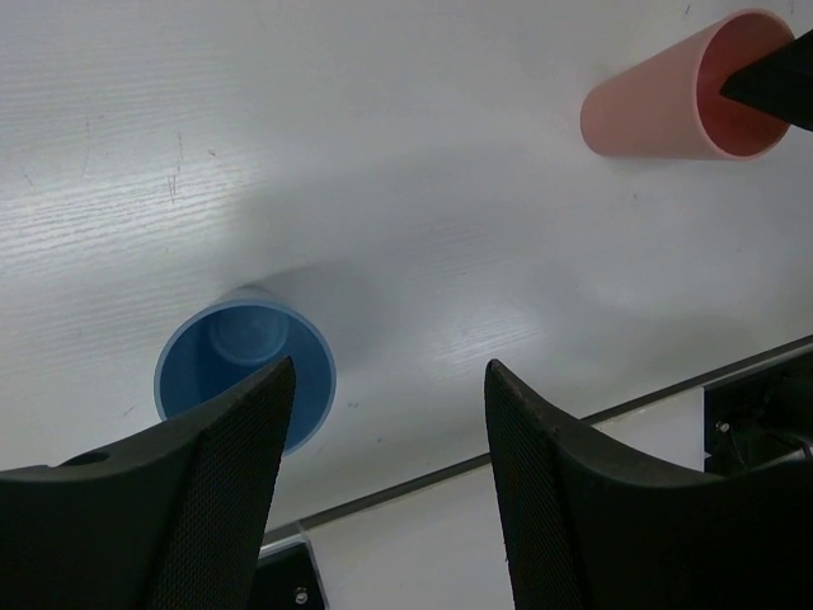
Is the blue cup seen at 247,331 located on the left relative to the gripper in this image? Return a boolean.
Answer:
True
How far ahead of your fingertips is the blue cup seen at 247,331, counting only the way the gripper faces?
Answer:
About 13.6cm
